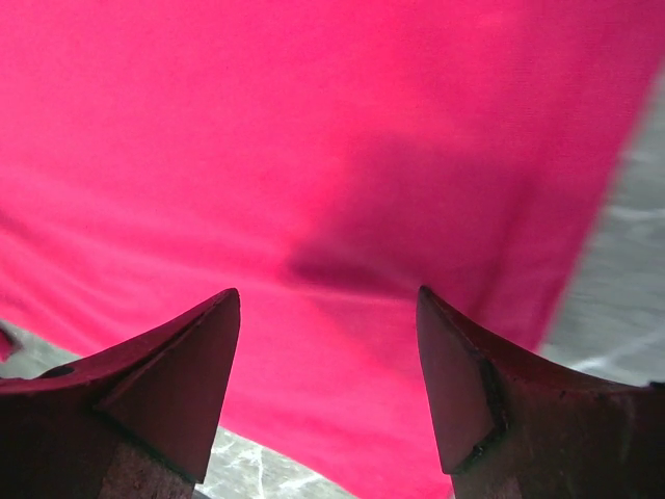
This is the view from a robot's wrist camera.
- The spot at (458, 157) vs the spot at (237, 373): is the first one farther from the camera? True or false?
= false
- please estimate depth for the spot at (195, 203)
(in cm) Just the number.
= 16.9
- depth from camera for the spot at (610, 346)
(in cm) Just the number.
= 13.2
